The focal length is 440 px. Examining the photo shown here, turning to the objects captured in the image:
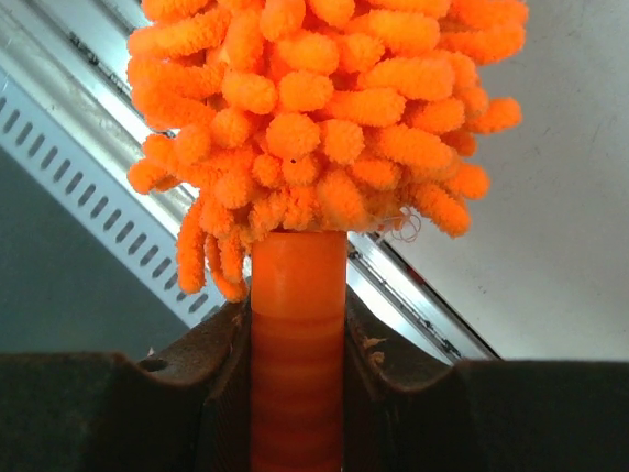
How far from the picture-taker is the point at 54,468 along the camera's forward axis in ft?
0.116

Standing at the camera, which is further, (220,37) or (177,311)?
(177,311)

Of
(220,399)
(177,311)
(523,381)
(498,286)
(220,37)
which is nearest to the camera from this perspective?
(523,381)

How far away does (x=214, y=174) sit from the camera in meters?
0.098

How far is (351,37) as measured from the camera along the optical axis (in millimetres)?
91

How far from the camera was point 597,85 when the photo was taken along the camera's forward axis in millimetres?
226

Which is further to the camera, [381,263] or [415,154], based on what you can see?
[381,263]

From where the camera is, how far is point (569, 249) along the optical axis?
0.247 metres

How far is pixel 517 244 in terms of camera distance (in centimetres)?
25.0

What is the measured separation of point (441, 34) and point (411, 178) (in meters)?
0.034

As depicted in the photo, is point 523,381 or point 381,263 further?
point 381,263

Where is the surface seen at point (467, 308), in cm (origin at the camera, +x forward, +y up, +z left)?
(26.1, -4.3, -9.2)

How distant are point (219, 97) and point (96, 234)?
0.220 meters

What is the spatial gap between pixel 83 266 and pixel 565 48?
31.4 centimetres

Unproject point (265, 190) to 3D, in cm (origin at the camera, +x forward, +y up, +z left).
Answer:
(10.0, 1.0, 1.1)

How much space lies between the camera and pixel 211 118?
9.9 centimetres

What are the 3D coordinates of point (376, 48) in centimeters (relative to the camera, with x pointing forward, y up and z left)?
(9.1, 3.9, -1.3)

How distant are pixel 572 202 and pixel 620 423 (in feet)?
0.797

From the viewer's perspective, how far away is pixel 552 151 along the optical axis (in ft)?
0.774

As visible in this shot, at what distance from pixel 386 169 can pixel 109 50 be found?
0.228 metres

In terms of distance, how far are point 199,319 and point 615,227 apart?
0.831 ft

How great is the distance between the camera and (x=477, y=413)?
0.130ft

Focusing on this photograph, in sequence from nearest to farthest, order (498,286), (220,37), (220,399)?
(220,399) < (220,37) < (498,286)
